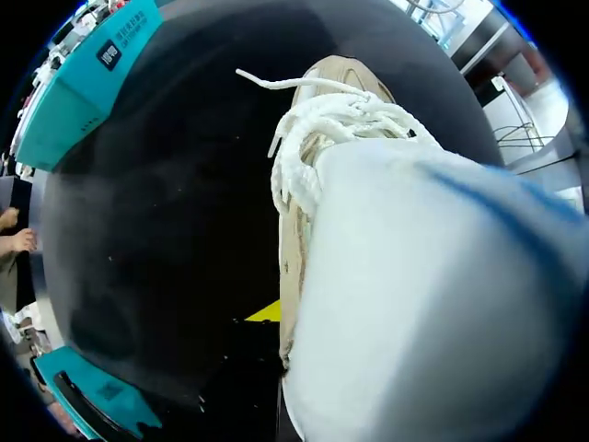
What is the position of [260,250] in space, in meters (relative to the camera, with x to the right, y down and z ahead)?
(-0.026, 0.020, 0.155)

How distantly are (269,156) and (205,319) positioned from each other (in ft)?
0.514

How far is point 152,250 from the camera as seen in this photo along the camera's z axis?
0.152 metres

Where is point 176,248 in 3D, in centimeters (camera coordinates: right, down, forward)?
(-10.6, 2.1, 15.3)

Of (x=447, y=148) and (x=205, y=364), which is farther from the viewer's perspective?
(x=447, y=148)

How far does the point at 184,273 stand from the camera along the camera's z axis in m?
0.152

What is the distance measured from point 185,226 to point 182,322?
9.4cm

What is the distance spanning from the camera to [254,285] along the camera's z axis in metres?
0.153

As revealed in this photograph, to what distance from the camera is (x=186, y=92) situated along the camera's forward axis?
0.538 ft

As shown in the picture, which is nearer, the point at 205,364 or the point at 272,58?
the point at 205,364

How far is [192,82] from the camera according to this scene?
0.165m

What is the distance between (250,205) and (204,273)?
0.235 ft

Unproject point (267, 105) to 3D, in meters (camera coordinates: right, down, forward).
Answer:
(-0.025, -0.117, 0.164)

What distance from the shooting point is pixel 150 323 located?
0.481ft

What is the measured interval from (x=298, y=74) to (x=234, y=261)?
0.205 meters

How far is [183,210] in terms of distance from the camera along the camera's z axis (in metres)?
0.156

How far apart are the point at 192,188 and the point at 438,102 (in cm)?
32.3

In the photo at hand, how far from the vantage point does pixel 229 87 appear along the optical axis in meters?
0.165

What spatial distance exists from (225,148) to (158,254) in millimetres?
118

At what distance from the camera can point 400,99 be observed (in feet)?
0.555
